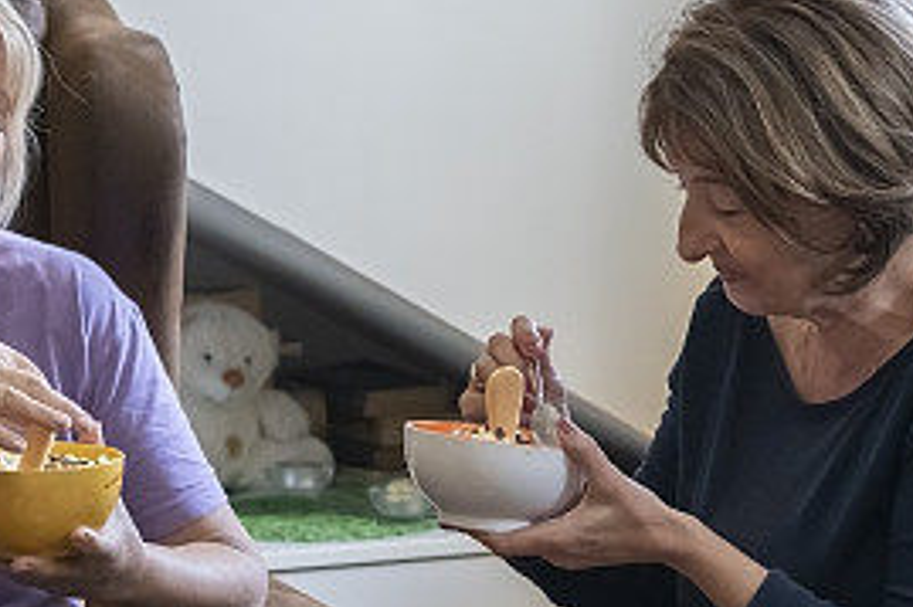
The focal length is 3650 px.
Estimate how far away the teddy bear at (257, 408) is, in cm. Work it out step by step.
Opposite edges: (198, 297), (286, 496)
True size ~ 25.9 cm
Size in the image = sqrt((286 - 198)**2 + (496 - 297)**2) = 218 px
Distance = focal length * true size / size in the image = 3650 * 25.9 / 218 = 433.6 cm
